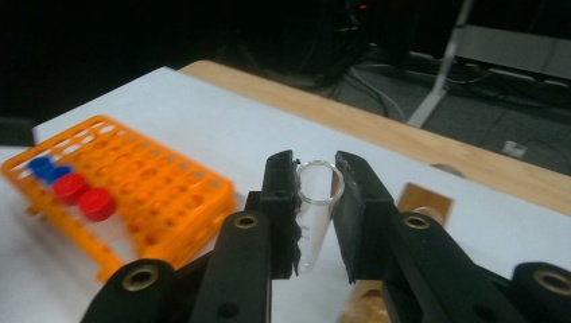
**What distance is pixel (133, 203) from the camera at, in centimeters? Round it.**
Roughly 27 centimeters.

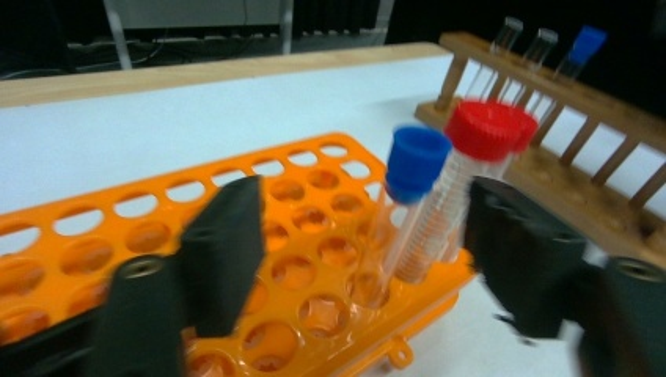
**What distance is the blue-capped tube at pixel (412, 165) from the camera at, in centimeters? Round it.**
Roughly 10 centimeters.

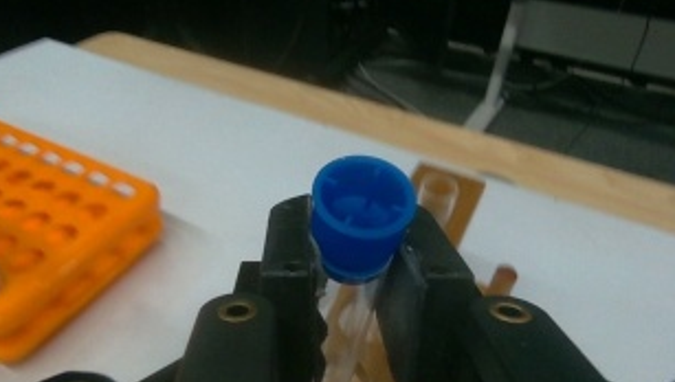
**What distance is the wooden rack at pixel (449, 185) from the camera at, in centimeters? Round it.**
Roughly 20 centimeters.

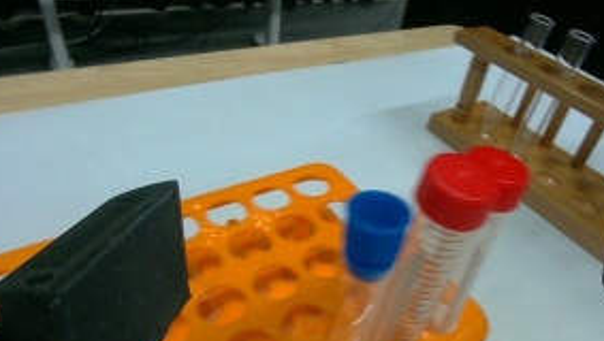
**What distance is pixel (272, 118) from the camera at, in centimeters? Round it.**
Roughly 37 centimeters.

